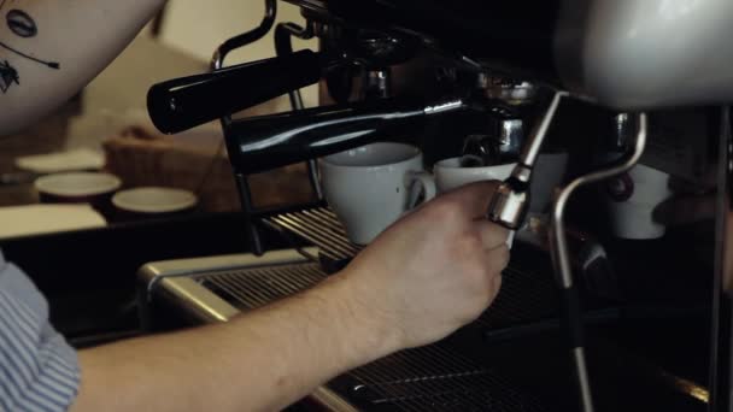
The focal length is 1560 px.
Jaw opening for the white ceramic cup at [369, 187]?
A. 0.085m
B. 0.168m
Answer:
A
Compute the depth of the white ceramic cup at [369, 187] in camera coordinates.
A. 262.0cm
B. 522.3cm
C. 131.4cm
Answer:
C
